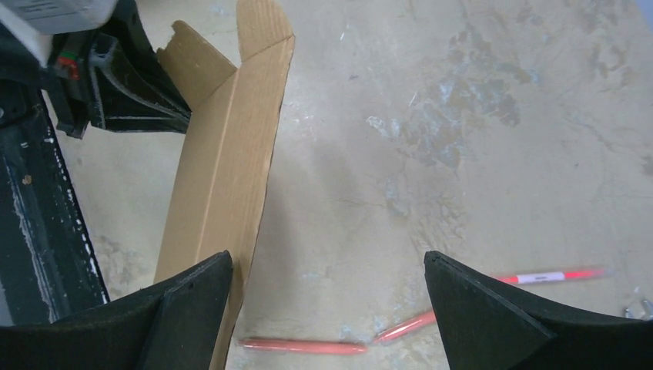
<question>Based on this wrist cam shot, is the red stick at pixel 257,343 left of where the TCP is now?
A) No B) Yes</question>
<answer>B</answer>
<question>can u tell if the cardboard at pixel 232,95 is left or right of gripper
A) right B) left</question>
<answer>B</answer>
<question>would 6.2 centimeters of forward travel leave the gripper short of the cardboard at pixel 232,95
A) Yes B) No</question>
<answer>A</answer>
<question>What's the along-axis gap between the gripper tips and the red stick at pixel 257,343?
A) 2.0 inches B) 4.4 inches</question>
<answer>A</answer>
